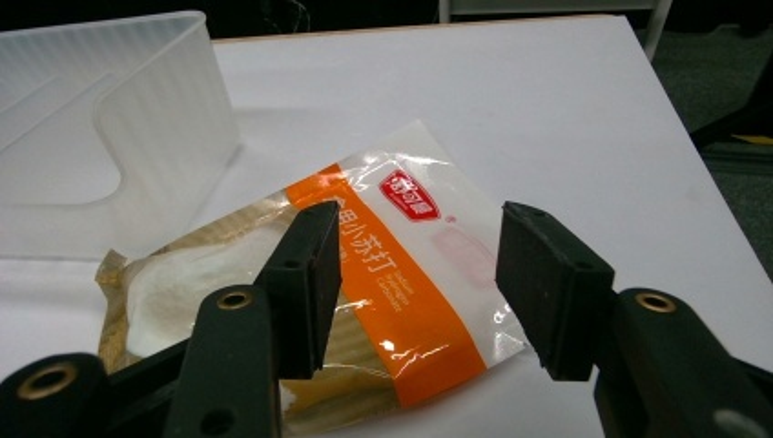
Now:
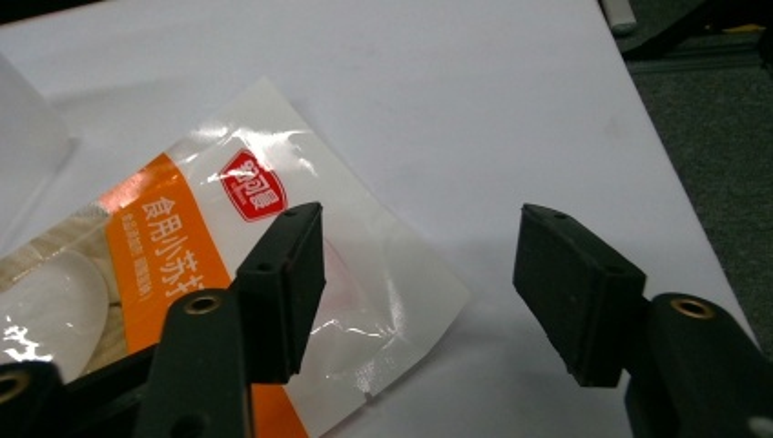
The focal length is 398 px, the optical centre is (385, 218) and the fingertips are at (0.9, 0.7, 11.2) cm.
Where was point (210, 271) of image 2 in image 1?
[393, 249]
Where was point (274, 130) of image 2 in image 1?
[424, 158]
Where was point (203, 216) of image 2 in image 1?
[374, 212]
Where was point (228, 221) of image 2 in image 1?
[396, 219]
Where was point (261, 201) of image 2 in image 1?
[419, 209]
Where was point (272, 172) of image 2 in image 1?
[423, 189]
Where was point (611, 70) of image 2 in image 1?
[687, 153]
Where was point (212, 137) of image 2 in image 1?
[375, 157]
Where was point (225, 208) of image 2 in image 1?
[390, 210]
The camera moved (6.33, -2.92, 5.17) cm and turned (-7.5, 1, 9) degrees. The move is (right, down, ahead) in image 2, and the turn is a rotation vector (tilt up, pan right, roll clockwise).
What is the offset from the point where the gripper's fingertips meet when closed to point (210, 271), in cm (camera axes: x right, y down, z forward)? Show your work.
Same point in image 1: (393, 249)
Lens distortion: small
With the camera's turn undone = (393, 249) rotated by (7.5, -1, -9) degrees = (387, 196)
Parallax in x = 387 - 210 = 177 px
Pixels from centre = 387 - 385 = 2 px
Depth = (focal length × move right - pixels from centre × move ahead) / parallax = (398 × 6.33 - 2 × 5.17) / 177 = (2519.34 - 10.34) / 177 = 2509 / 177 = 14.2 cm
Right of the camera = (x - centre x) × depth / focal length = (210 - 385) × 14.2 / 398 = -6.2 cm
Down from the camera = (y - centre y) × depth / focal length = (271 - 218) × 14.2 / 398 = 1.9 cm
From the fingertips = (right, down, depth) - fingertips = (-6.2, 1.9, 14.2) - (0.9, 0.7, 11.2) = (-7.1, 1.2, 3.0) cm
Between the fingers? no
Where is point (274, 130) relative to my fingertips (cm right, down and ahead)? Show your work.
Same point in image 1: (424, 158)
Lens distortion: small
With the camera's turn undone = (424, 158) rotated by (7.5, -1, -9) degrees = (404, 99)
Parallax in x = 404 - 274 = 130 px
Pixels from centre = 404 - 385 = 19 px
Depth = (focal length × move right - pixels from centre × move ahead) / parallax = (398 × 6.33 - 19 × 5.17) / 130 = (2519.34 - 98.23) / 130 = 2421.11 / 130 = 18.6 cm
Right of the camera = (x - centre x) × depth / focal length = (274 - 385) × 18.6 / 398 = -5.2 cm
Down from the camera = (y - centre y) × depth / focal length = (130 - 218) × 18.6 / 398 = -4.1 cm
From the fingertips = (right, down, depth) - fingertips = (-5.2, -4.1, 18.6) - (0.9, 0.7, 11.2) = (-6.1, -4.8, 7.4) cm
Between the fingers? no
